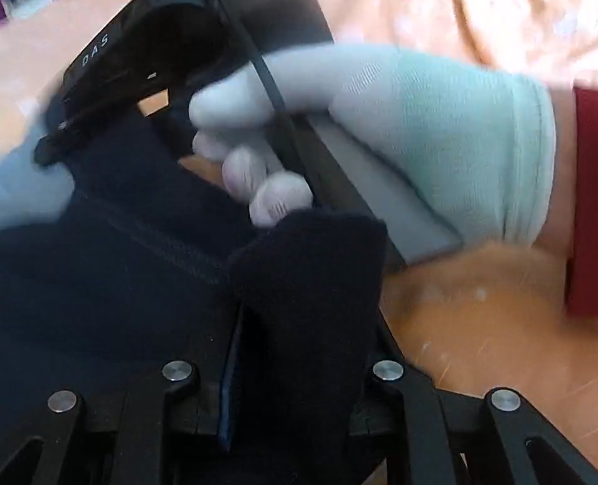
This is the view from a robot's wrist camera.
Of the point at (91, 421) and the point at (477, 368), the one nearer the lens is the point at (91, 421).
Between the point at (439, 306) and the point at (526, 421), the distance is 13.4 centimeters.
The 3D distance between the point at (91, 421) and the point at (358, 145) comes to 11.9 centimeters.
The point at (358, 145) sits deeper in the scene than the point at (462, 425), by 6.4 centimeters.
